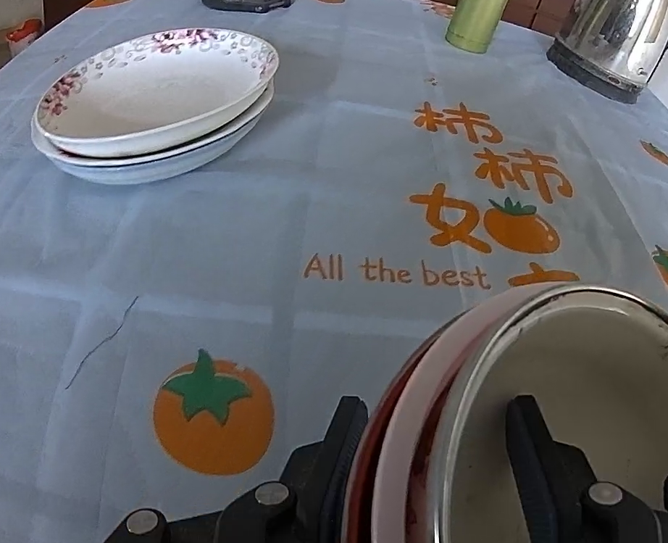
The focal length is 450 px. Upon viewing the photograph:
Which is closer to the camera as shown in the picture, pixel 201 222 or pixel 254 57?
pixel 201 222

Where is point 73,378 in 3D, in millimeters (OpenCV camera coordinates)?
(-126, 46, 181)

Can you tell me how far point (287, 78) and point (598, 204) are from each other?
29.4 cm

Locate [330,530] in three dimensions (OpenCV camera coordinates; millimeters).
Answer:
(-3, 47, 73)

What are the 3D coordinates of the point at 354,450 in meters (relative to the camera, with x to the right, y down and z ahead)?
(0.003, 0.039, 0.093)

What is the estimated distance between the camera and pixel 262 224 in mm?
255

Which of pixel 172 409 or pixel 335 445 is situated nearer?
pixel 335 445

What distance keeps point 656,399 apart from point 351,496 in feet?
0.297

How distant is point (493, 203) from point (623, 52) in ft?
1.414

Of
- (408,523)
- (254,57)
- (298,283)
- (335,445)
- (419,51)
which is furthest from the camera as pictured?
(419,51)

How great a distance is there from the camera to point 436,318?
0.224 m

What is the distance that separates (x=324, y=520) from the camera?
7.3 centimetres

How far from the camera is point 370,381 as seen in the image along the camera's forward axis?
0.197 meters

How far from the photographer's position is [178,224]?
248 mm

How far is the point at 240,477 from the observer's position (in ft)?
0.537

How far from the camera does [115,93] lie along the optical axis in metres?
0.307

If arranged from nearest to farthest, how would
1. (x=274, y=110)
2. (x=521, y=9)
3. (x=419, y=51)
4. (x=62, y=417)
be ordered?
1. (x=62, y=417)
2. (x=274, y=110)
3. (x=419, y=51)
4. (x=521, y=9)

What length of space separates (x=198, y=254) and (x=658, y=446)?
0.741 feet

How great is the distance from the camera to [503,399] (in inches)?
4.08

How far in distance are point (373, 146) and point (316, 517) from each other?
28.4 cm

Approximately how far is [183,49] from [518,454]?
1.214ft

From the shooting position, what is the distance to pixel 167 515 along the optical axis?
0.149 metres
